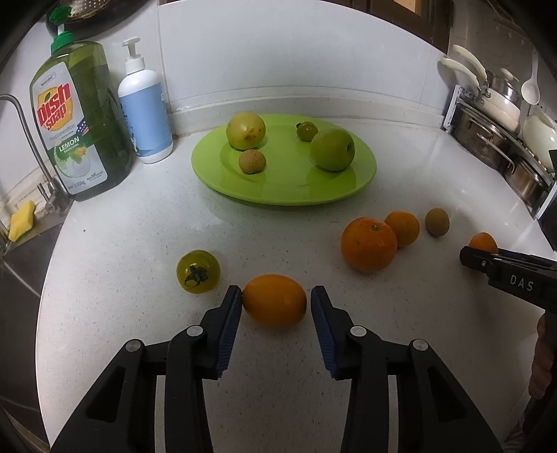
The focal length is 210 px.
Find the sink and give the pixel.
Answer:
(21, 279)

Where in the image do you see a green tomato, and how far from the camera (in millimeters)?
[198,272], 124 millimeters

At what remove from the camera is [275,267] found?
155mm

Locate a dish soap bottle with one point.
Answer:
[80, 122]

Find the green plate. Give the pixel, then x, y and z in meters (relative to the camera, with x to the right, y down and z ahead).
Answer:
[285, 192], at (0.009, -0.040, 0.187)

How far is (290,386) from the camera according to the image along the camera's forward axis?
0.102 metres

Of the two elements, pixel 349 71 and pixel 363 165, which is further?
pixel 349 71

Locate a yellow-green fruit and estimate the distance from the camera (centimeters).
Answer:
(245, 130), 22.5 centimeters

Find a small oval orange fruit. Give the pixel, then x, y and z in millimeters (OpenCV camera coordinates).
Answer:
(274, 300), at (-1, 33, 107)

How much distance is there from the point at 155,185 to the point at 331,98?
340mm

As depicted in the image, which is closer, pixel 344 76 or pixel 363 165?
pixel 363 165

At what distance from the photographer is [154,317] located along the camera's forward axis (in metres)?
0.125

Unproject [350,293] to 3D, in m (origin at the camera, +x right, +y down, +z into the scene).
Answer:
(0.053, 0.040, 0.141)

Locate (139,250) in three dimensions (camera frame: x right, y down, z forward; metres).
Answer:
(-0.120, 0.012, 0.162)

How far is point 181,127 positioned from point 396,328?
38.7cm

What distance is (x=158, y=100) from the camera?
20.1 centimetres

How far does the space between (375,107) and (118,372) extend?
0.533m

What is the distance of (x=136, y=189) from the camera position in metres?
0.219

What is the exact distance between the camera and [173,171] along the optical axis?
23.9 cm

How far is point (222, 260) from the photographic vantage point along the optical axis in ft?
0.517

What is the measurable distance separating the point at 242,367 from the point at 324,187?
16.3 cm

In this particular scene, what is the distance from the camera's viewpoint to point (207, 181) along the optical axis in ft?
0.614

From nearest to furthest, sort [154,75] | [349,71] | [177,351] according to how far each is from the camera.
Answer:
1. [177,351]
2. [154,75]
3. [349,71]
